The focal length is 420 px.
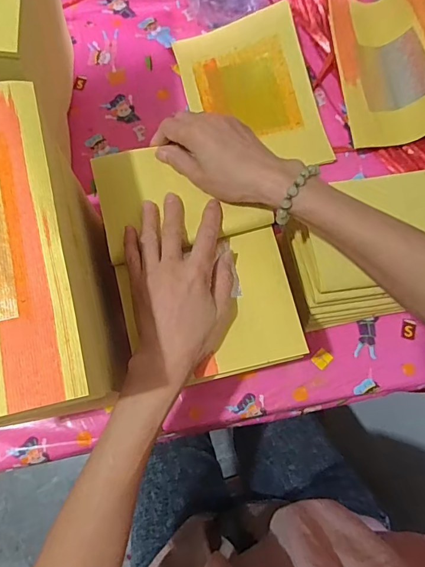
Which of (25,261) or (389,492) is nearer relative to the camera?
(25,261)

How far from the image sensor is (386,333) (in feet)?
1.682

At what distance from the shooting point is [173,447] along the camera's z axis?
0.663m

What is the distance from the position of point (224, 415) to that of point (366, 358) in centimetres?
17.6

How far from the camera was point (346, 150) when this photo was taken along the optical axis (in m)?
0.573

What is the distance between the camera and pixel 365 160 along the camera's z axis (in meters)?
0.568

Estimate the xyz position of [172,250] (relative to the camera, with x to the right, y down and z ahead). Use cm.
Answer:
(-3.8, -2.9, 37.7)

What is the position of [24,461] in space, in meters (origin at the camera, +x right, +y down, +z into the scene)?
(-0.209, 0.198, 0.444)

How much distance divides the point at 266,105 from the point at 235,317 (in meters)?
0.329

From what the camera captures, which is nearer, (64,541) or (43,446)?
(64,541)

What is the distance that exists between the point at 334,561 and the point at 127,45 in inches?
25.53

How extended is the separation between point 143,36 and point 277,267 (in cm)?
42.5

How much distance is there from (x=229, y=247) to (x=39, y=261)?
19.4cm

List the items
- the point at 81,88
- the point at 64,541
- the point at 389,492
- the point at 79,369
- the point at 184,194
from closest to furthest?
the point at 79,369
the point at 64,541
the point at 184,194
the point at 81,88
the point at 389,492

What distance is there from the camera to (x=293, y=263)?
48.5cm

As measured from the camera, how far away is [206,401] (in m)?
0.477

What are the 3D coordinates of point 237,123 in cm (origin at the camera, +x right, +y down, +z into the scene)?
(2.1, -14.5, 38.9)

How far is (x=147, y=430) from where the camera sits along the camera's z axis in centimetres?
33.4

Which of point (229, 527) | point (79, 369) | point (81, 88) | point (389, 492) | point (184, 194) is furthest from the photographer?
point (389, 492)

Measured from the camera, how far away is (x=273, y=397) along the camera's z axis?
1.583ft

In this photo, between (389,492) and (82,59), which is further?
(389,492)

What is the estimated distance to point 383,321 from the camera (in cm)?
51.2

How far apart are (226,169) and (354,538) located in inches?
12.17
